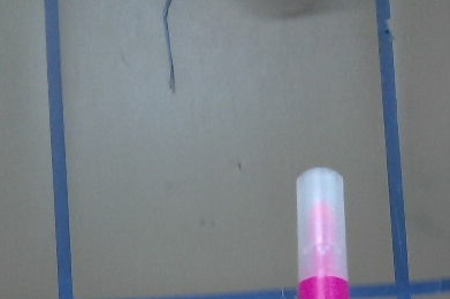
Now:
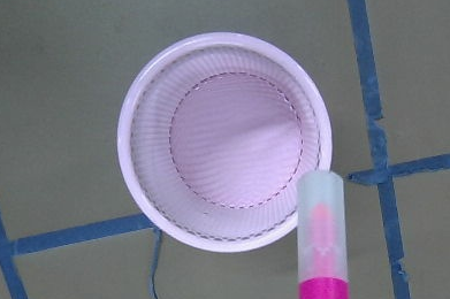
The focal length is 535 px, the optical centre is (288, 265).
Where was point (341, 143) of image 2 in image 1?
out of view
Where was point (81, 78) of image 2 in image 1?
out of view
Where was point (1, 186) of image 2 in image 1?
out of view
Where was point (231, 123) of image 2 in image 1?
out of view
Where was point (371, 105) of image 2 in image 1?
out of view
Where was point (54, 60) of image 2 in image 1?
out of view
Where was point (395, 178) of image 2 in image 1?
out of view
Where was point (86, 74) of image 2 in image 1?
out of view
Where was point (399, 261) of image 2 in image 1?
[385, 24]
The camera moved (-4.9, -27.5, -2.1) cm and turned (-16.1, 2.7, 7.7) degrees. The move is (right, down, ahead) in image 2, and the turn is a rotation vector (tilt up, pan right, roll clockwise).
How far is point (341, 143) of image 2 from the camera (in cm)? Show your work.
Match in image 1: out of view, so can't triangulate
Depth by eye ≈ 32.1 cm
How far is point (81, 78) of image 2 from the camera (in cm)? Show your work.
Match in image 1: out of view, so can't triangulate
Depth by eye ≈ 30.6 cm
